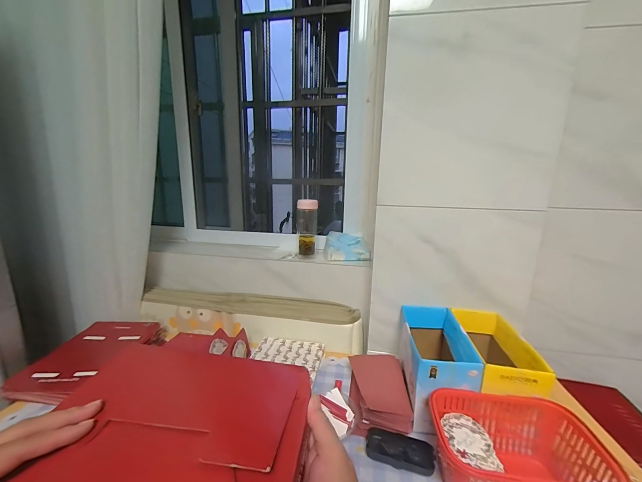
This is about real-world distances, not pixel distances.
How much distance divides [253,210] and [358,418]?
3.118 ft

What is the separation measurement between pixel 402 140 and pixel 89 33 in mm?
834

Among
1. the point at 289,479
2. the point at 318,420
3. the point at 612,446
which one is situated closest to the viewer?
the point at 289,479

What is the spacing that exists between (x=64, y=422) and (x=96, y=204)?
0.724 m

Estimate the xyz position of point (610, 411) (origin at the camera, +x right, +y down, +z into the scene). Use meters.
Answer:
(0.703, 0.413, 0.673)

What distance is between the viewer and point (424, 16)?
547mm

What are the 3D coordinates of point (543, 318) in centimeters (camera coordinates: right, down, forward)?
(70.0, 24.4, 87.5)

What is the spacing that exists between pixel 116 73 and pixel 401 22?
70.7 centimetres

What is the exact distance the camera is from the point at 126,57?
2.353ft

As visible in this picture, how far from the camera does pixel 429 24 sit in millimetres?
552

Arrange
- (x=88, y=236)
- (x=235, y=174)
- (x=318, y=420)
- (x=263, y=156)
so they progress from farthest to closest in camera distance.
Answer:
(x=263, y=156) > (x=235, y=174) > (x=88, y=236) > (x=318, y=420)

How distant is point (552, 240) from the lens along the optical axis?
33.84 inches

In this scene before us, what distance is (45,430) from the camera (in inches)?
9.09

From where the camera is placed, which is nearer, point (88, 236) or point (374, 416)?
point (374, 416)

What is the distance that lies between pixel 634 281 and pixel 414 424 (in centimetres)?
76.2

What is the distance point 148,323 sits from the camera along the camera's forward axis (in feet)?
2.608

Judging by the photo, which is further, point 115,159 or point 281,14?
point 281,14

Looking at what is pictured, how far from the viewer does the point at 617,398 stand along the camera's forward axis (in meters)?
0.708

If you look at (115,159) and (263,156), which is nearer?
(115,159)

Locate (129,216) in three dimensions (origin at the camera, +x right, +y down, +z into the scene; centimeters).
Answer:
(-53.5, -6.8, 77.3)

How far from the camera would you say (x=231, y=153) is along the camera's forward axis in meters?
1.070

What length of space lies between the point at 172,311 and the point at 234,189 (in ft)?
1.615

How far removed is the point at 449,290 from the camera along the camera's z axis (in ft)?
2.276
